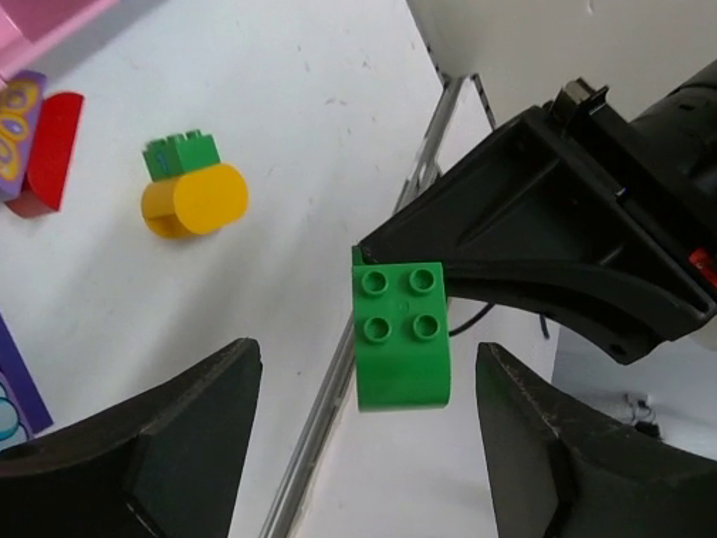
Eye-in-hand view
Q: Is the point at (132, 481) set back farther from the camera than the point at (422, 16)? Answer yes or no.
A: no
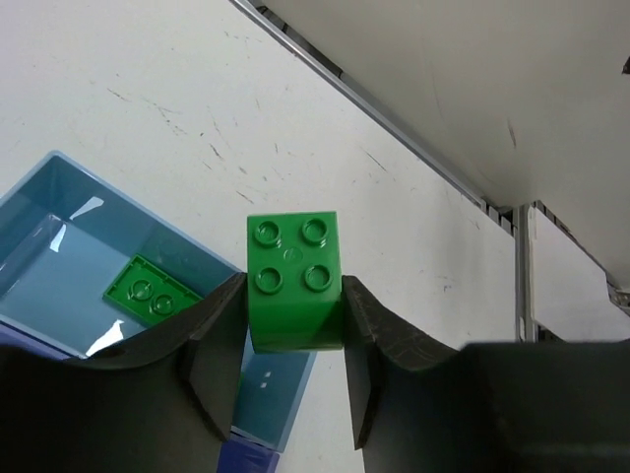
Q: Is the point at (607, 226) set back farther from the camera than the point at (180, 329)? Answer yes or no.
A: yes
